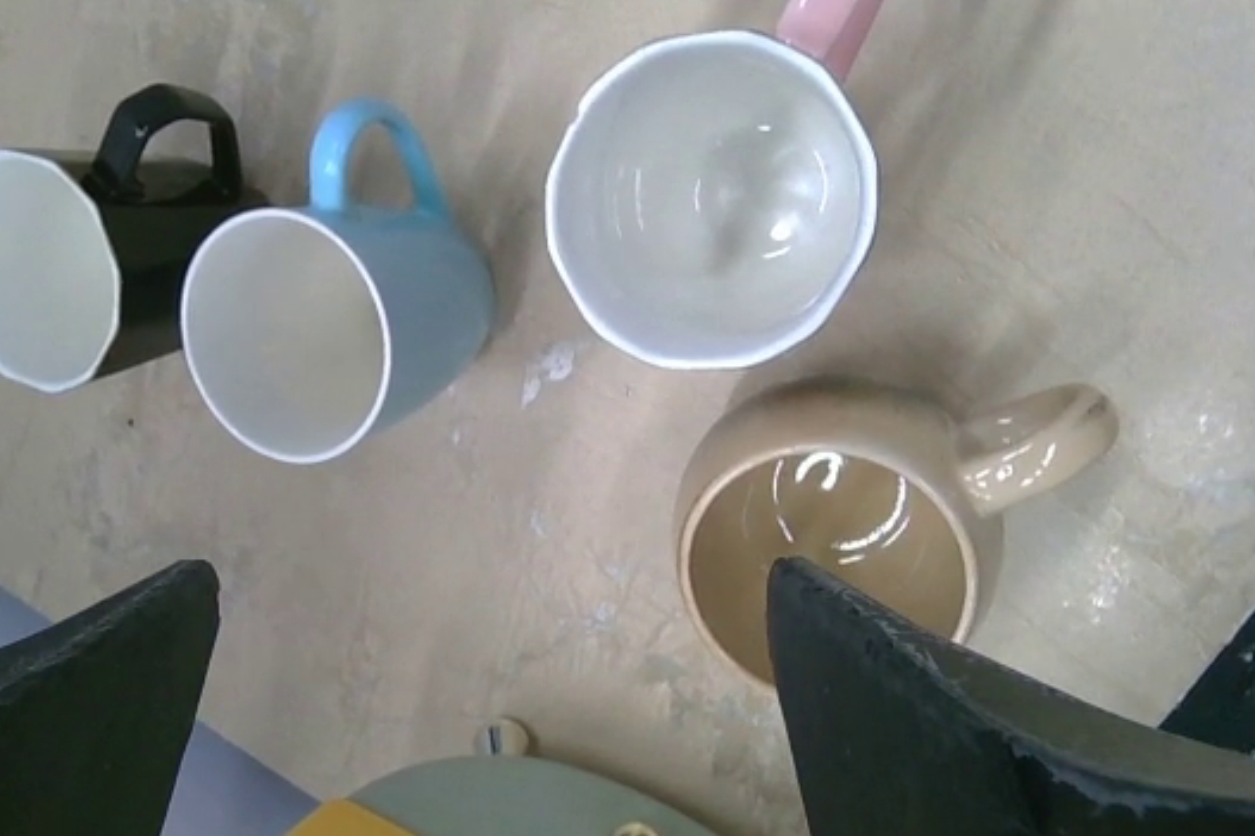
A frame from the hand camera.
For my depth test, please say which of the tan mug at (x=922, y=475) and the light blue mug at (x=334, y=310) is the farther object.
The light blue mug.

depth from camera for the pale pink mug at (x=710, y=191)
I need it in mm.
Approx. 337 mm.

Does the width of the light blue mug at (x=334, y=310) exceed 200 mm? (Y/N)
N.

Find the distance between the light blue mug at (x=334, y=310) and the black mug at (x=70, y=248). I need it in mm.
Approx. 98 mm.

